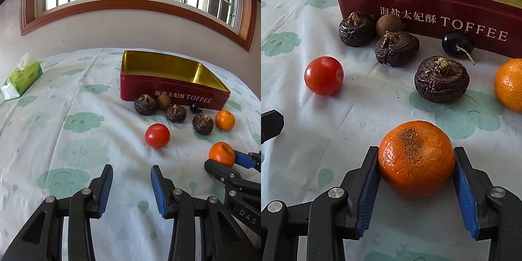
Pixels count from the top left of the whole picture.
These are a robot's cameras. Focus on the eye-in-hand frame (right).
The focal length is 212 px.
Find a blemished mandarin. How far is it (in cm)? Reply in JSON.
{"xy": [416, 157], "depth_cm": 9.6}
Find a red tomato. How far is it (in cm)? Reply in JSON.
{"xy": [323, 75], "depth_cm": 14.3}
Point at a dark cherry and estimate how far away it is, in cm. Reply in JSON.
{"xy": [457, 43], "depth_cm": 16.8}
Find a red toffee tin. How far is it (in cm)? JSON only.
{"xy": [485, 27], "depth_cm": 16.9}
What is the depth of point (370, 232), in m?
0.10
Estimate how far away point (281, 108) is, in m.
0.15
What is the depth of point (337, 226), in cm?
6.2
